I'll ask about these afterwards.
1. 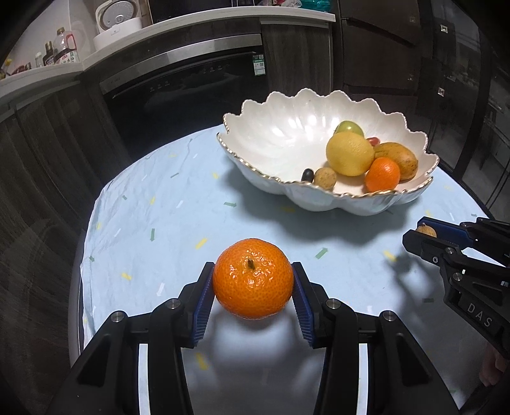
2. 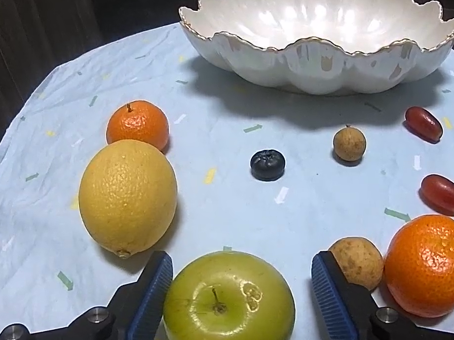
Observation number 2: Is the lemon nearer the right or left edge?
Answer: left
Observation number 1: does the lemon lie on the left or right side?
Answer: right
